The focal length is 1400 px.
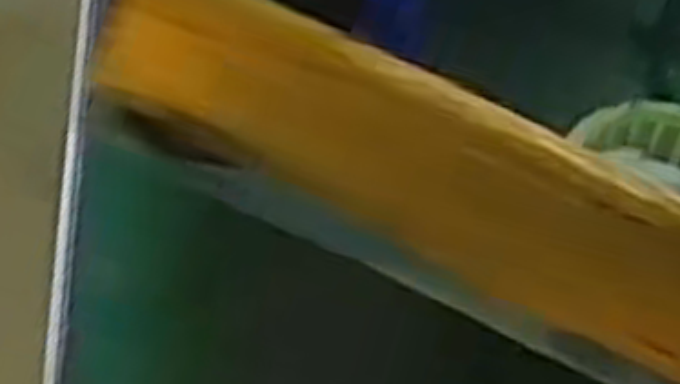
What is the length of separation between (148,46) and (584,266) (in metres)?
0.26

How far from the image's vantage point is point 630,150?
74.02 inches

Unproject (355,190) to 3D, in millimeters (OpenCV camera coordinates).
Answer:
(8, -1, 769)

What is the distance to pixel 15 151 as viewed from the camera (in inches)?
35.04

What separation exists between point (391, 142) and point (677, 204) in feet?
0.48

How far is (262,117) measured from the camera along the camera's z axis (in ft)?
2.49

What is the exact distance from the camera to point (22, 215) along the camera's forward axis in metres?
0.89

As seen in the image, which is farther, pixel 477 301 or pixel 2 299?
pixel 2 299

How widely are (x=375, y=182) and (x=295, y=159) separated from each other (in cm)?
4.7

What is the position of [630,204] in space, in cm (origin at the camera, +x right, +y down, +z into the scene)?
(14.7, 0.6, 71.8)

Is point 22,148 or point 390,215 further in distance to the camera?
point 22,148

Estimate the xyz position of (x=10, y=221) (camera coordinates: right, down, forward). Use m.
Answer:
(-0.210, 0.019, 0.888)

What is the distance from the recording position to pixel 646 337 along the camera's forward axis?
29.76 inches

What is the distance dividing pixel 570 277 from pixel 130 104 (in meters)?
0.26

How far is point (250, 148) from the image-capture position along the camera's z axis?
0.78 metres

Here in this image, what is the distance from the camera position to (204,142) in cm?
78.3

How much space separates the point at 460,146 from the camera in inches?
28.53

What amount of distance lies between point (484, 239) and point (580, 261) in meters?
0.05

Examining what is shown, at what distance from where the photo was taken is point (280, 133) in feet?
2.50

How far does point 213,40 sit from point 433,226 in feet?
0.51

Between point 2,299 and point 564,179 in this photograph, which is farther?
point 2,299
